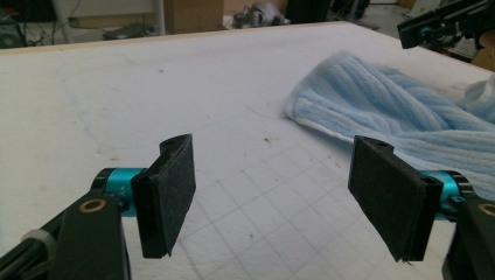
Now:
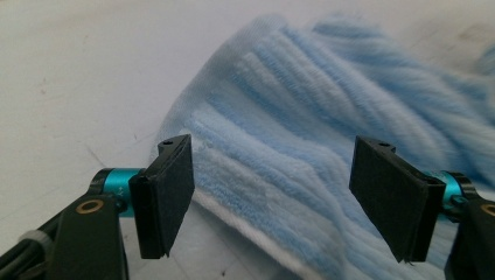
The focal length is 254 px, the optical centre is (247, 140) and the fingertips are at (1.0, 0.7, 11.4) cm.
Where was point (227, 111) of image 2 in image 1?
[321, 94]
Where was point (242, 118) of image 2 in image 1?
[329, 97]
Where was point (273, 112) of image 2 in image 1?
[346, 97]
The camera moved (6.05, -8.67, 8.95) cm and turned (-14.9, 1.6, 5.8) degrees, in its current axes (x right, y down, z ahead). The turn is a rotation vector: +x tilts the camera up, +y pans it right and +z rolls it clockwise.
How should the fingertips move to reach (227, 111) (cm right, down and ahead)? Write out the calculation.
In image 1: (321, 94)
Lens distortion: small
With the camera's turn undone = (321, 94) rotated by (14.9, -1.6, -5.8) degrees = (311, 14)
Parallax in y = 14 − 111 = -97 px
Pixels from centre = 14 − 140 = -126 px
Depth = (focal length × move down − pixels from centre × move ahead) ÷ parallax = (254 × (-8.67) − (-126) × 8.95) ÷ (-97) = (-2202.18 − (-1127.7)) ÷ (-97) = -1074.48 ÷ (-97) = 11.1 cm
Right of the camera = (x − centre x) × depth ÷ focal length = (227 − 247) × 11.1 ÷ 254 = -0.9 cm
Down from the camera = (y − centre y) × depth ÷ focal length = (111 − 140) × 11.1 ÷ 254 = -1.3 cm
From the fingertips = (right, down, depth) − fingertips = (-0.9, -1.3, 11.1) − (1.0, 0.7, 11.4) = (-1.9, -2.0, -0.3) cm
Between the fingers? no
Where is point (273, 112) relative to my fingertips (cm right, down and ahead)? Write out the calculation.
In image 1: (346, 97)
Lens distortion: small
With the camera's turn undone = (346, 97) rotated by (14.9, -1.6, -5.8) degrees = (338, 15)
Parallax in y = 15 − 112 = -97 px
Pixels from centre = 15 − 140 = -125 px
Depth = (focal length × move down − pixels from centre × move ahead) ÷ parallax = (254 × (-8.67) − (-125) × 8.95) ÷ (-97) = (-2202.18 − (-1118.75)) ÷ (-97) = -1083.43 ÷ (-97) = 11.2 cm
Right of the camera = (x − centre x) × depth ÷ focal length = (273 − 247) × 11.2 ÷ 254 = 1.1 cm
Down from the camera = (y − centre y) × depth ÷ focal length = (112 − 140) × 11.2 ÷ 254 = -1.2 cm
From the fingertips = (right, down, depth) − fingertips = (1.1, -1.2, 11.2) − (1.0, 0.7, 11.4) = (0.1, -1.9, -0.2) cm
Between the fingers? no
